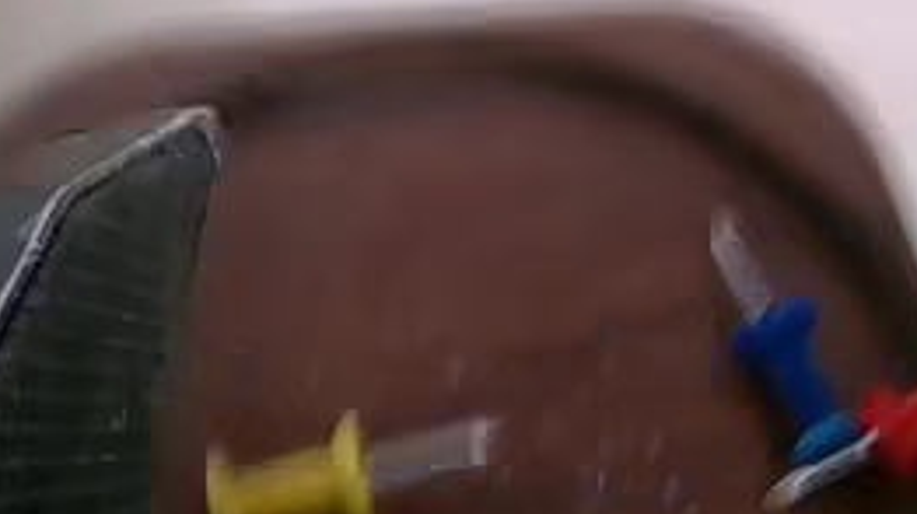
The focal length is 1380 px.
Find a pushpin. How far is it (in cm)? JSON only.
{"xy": [313, 491], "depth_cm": 12.2}
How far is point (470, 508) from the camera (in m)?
0.123
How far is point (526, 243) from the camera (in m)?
0.139
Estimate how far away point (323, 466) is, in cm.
12.3
